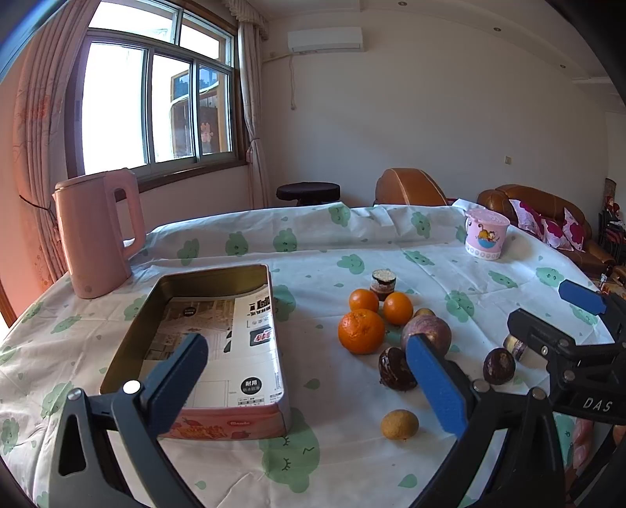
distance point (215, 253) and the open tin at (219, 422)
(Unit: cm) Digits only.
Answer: 34.7
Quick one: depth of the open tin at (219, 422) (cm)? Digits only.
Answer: 12.5
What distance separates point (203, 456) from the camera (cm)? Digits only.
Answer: 12.1
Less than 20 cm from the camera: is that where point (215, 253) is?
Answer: nope
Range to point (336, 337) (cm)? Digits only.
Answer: 24.1
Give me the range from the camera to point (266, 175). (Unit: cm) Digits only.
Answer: 229.4
